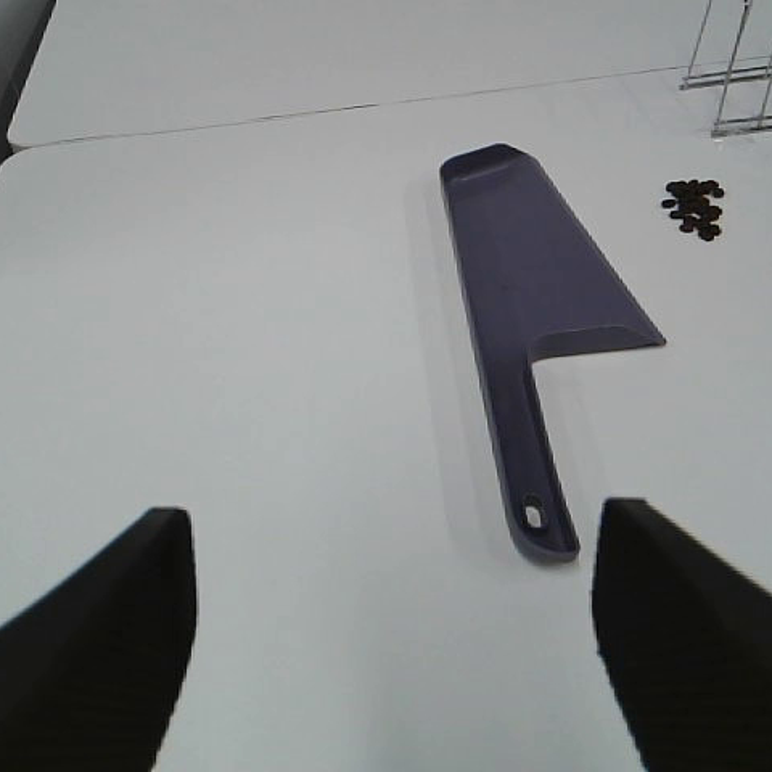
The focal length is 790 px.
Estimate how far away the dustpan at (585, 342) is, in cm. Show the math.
Actual span ≈ 11.4 cm
Opposite edges: (476, 364), (657, 328)
Span in the image = sqrt((657 - 476)^2 + (364 - 328)^2) = 185 px
Distance = focal length * actual span / span in the image = 790 * 11.4 / 185 = 48.7 cm
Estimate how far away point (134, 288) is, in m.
0.536
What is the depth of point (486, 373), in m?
0.467
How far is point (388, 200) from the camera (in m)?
0.582
